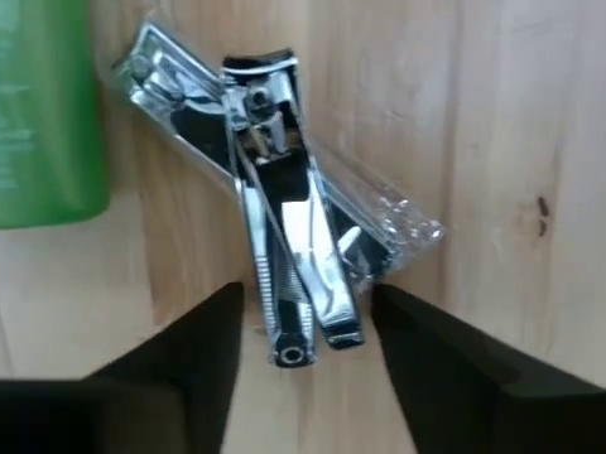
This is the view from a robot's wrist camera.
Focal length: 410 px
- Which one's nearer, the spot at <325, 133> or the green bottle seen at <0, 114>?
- the green bottle seen at <0, 114>
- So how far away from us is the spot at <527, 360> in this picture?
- roughly 6.8cm
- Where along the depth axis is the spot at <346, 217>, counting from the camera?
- roughly 9.4cm
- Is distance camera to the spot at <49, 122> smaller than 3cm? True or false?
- false
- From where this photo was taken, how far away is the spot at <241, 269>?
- roughly 10.6cm
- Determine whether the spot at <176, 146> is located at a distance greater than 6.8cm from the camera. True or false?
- true
